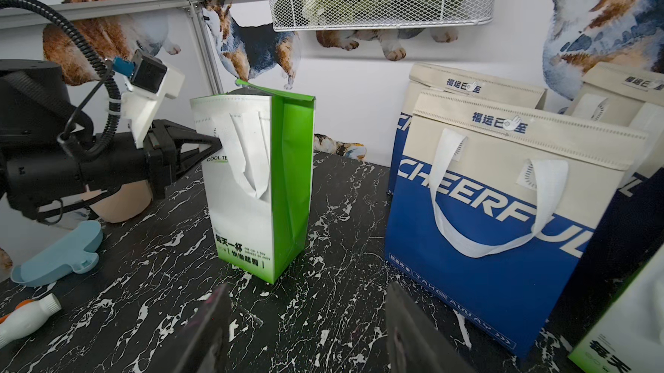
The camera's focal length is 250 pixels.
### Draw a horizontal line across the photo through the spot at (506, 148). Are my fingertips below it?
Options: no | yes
yes

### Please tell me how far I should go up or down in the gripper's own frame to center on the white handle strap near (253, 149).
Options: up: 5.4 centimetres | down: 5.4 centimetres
down: 5.4 centimetres

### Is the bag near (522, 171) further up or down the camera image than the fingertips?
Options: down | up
up

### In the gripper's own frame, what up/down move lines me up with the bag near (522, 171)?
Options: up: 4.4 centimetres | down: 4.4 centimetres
down: 4.4 centimetres

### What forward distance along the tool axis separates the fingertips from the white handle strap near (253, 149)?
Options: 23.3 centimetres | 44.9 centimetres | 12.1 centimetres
23.3 centimetres

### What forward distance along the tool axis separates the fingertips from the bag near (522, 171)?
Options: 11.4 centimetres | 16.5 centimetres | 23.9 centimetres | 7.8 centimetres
16.5 centimetres

